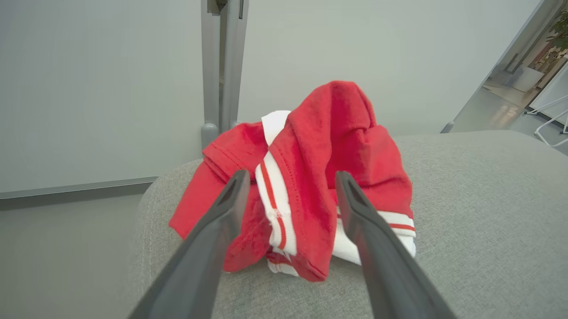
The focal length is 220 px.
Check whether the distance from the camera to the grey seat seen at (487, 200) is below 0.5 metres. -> Yes
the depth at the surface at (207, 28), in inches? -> 16.1 inches from the camera.
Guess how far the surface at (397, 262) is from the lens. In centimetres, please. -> It's roughly 6.3 centimetres from the lens.
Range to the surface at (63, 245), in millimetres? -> That's 487 millimetres.
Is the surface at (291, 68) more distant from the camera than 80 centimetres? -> No
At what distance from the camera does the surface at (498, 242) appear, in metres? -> About 0.229 metres from the camera.
